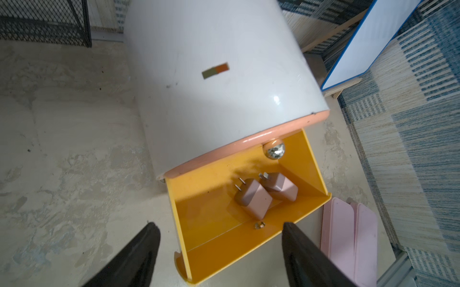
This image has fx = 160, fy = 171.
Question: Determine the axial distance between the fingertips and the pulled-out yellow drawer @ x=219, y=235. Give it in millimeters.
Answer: ~88 mm

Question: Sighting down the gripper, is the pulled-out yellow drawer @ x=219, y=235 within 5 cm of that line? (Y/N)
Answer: N

